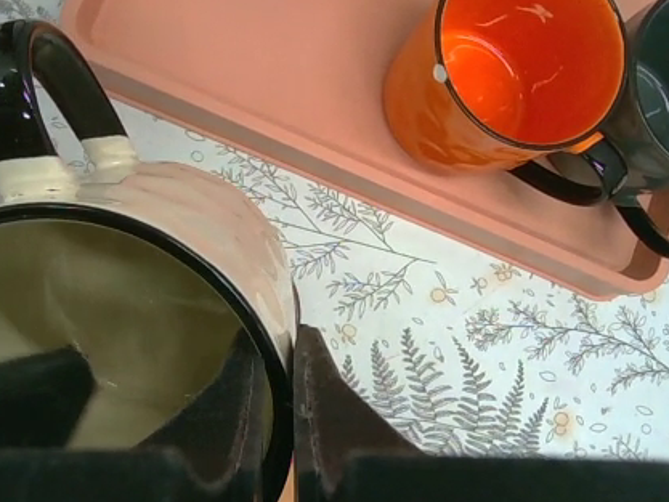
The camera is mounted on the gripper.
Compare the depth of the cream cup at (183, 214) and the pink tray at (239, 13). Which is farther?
pink tray
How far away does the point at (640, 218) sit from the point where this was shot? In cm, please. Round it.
34
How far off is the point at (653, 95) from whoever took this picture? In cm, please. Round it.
36
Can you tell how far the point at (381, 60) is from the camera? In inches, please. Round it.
14
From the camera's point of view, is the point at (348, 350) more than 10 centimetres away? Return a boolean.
true
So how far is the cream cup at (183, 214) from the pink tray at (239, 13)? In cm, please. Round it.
24
